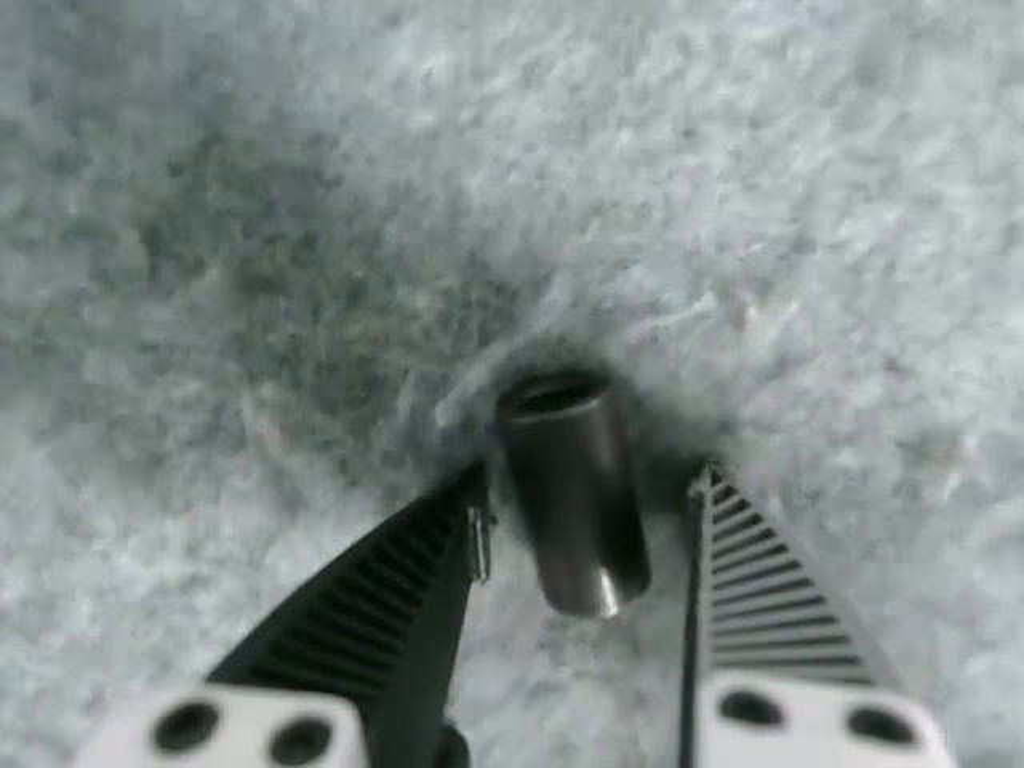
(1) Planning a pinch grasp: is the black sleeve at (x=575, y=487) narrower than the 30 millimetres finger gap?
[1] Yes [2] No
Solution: 1
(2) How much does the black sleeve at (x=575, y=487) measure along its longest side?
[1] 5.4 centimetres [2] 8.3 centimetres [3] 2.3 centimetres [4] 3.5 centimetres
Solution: 4
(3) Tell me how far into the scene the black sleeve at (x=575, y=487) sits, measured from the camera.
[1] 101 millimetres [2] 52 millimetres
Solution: 1
